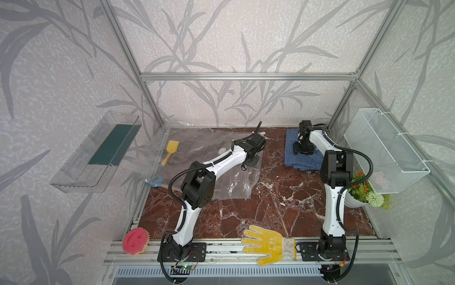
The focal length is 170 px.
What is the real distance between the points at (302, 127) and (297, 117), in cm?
32.6
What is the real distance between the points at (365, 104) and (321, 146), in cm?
46.6
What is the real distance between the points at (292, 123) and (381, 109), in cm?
53.5
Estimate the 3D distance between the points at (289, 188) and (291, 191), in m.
0.014
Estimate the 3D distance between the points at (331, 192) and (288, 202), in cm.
30.1
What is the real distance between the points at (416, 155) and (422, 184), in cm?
11.6
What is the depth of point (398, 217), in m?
0.740
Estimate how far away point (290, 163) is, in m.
1.002
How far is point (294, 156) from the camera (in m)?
1.040
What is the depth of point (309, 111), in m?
1.173
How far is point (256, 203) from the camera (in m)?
0.889
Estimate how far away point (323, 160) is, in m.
0.650
